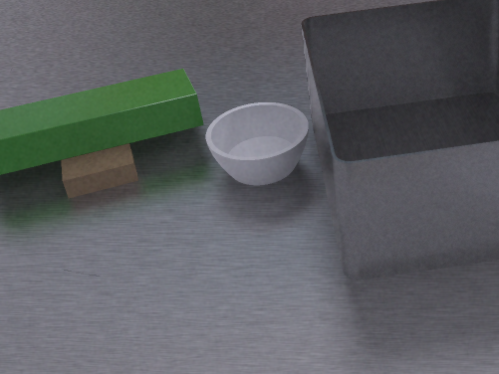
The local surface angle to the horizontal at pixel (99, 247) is 0°.
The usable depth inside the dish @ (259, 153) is 0.9 inches.
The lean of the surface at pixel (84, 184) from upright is 0°.
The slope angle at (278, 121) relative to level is 70°.
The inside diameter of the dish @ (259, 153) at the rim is 2.5 inches.
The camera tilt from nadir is 53°.
